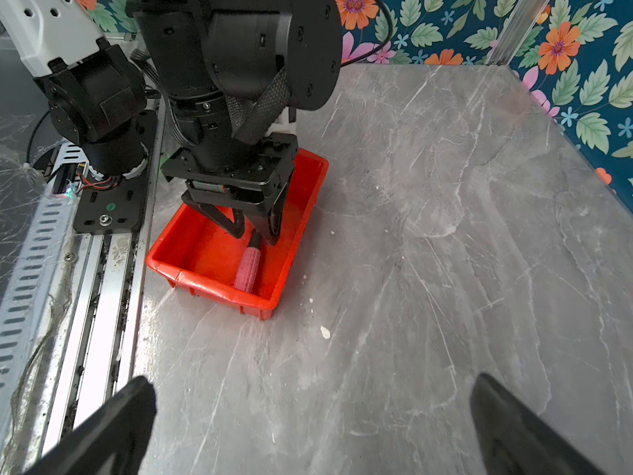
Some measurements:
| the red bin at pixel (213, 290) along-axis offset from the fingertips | 6.9 in |
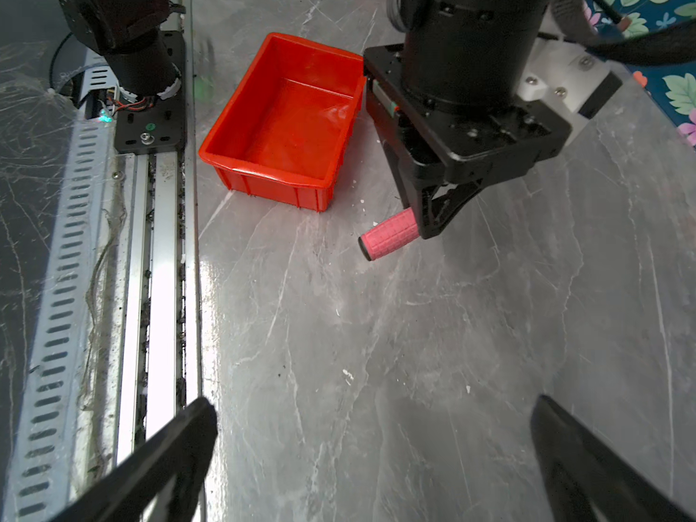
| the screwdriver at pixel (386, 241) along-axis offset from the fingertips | 5.0 in |
